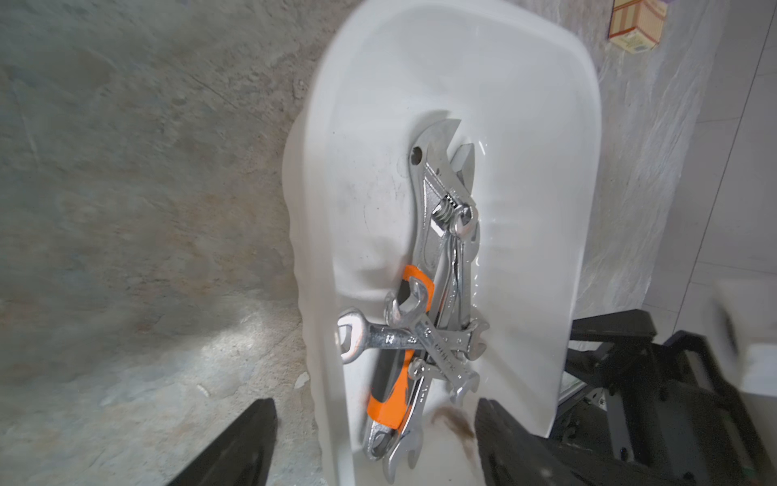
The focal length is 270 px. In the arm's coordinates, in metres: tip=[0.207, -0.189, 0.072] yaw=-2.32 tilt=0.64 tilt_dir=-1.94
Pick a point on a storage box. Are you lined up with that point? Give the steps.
Storage box: at (637, 15)
Going straight down, the gripper lands at: (313, 329)
Error right in the picture: about 0.286 m
Error up in the picture: about 0.196 m
Picture right, in the arm's axes = (cos(yaw), sin(yaw)) = (cos(-2.32), sin(-2.32)) = (-0.681, -0.732)
Picture up, in the arm's axes = (-sin(yaw), cos(yaw)) = (0.732, -0.681)
Move = error right * picture right + error up * picture up = 0.286 * (-0.681, -0.732) + 0.196 * (0.732, -0.681) = (-0.051, -0.343) m
New position = tip + move = (0.207, -0.189) + (-0.051, -0.343) = (0.156, -0.532) m
Distance to move = sqrt((-0.051)^2 + (-0.343)^2) = 0.347 m
Lined up (within 0.02 m)? 0.347 >= 0.02, so no
